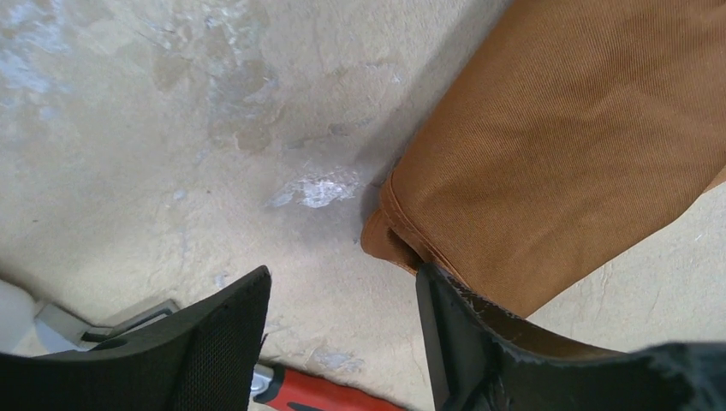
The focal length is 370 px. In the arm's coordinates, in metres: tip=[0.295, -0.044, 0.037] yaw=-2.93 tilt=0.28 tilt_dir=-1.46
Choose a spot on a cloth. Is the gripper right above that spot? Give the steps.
Cloth: at (566, 153)
Spot straight below the gripper: (349, 229)
Gap right in the picture ≈ 0.080 m
Gap up in the picture ≈ 0.046 m
Picture right, in the arm's axes = (cos(yaw), sin(yaw)) = (cos(-2.93), sin(-2.93)) = (-0.978, -0.210)
Picture up, in the arm's axes = (-sin(yaw), cos(yaw)) = (0.210, -0.978)
Move = gap right × picture right + gap up × picture up = 0.080 × (-0.978, -0.210) + 0.046 × (0.210, -0.978) = (-0.069, -0.062) m
Goal = tip + move = (0.295, -0.044) + (-0.069, -0.062) = (0.226, -0.106) m
Distance to move = √((-0.069)² + (-0.062)²) = 0.093 m
Lined up (within 0.02 m)? 0.093 ≥ 0.02, so no
